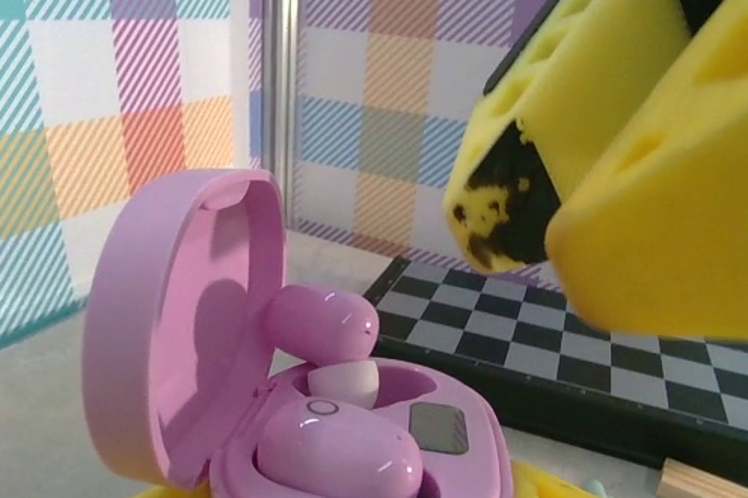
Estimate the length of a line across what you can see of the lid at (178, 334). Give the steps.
True span ≈ 3.6 cm
Edges: (157, 483), (203, 171)
Span in pixels = sqrt((203 - 157)^2 + (483 - 171)^2) = 315 px
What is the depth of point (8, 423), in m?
0.42
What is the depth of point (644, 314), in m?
0.07
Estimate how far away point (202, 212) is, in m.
0.09
